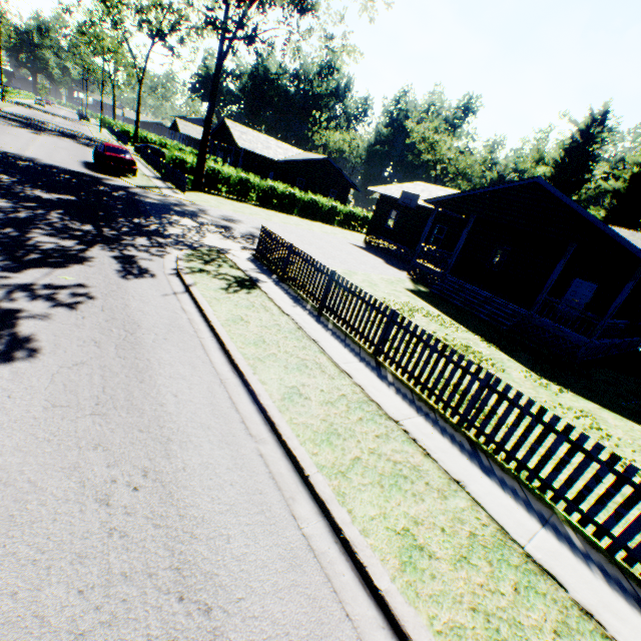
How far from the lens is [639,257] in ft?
40.2

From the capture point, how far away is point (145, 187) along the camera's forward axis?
1914cm

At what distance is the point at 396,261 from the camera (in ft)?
81.5

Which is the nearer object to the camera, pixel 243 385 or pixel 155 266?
pixel 243 385

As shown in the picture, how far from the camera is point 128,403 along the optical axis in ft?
13.9

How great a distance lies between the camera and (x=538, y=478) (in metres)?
5.13

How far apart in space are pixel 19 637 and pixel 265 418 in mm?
2974

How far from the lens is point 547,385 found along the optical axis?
1000 cm

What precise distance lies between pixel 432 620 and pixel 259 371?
3894 mm

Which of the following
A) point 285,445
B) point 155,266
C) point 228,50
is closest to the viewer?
point 285,445

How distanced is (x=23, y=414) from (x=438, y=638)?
4777 millimetres

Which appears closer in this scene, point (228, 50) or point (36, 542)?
point (36, 542)

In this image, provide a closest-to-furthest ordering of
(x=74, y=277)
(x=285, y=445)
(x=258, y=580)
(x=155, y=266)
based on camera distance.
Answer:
(x=258, y=580) → (x=285, y=445) → (x=74, y=277) → (x=155, y=266)

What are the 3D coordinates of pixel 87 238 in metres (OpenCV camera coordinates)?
(-6.54, -2.29, 9.01)

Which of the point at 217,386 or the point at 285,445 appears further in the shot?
the point at 217,386

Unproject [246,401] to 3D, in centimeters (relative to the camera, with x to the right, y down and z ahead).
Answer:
(-115, 126, 501)

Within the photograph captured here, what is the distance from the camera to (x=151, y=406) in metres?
4.31

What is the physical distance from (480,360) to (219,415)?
8.42m

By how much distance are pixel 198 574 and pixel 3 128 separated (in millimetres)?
34797

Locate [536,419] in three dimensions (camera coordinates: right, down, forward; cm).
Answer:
(346, 158, 514)

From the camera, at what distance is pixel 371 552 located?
3318 millimetres

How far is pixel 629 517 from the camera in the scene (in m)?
5.34

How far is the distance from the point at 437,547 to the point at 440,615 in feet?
2.25
